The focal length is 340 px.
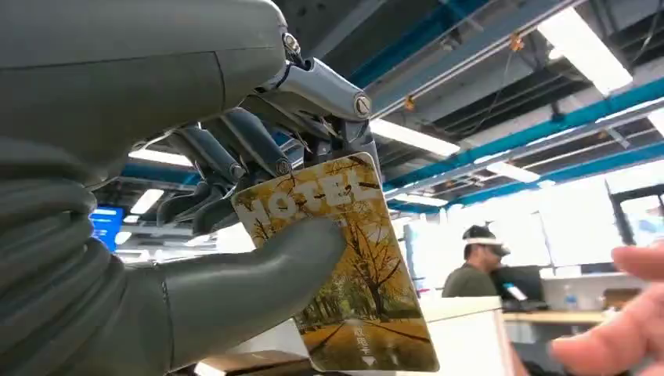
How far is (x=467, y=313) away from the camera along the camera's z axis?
0.442 m

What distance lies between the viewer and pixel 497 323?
473mm

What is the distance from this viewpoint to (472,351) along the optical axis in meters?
0.427

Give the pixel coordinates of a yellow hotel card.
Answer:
(341, 262)
